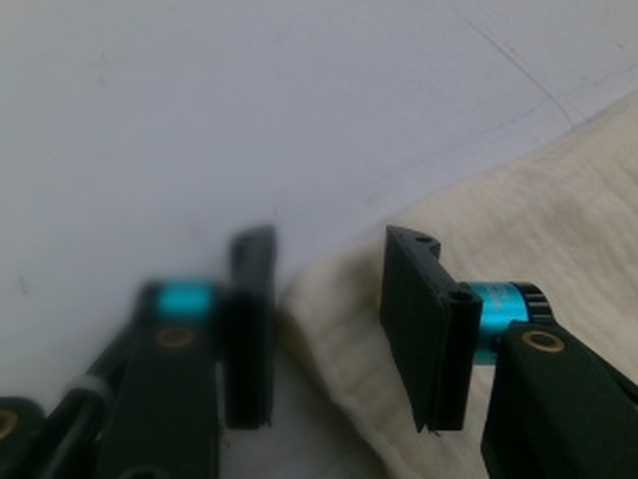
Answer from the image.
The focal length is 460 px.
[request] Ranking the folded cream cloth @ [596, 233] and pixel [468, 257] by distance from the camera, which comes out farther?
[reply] The folded cream cloth @ [596, 233].
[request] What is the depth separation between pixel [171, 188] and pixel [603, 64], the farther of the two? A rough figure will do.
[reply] 8 cm.
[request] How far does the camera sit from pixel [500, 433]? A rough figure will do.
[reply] 7 cm.
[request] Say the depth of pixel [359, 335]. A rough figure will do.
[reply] 10 cm.
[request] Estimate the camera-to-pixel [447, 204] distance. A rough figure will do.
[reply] 13 cm.
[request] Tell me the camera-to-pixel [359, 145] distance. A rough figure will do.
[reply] 15 cm.
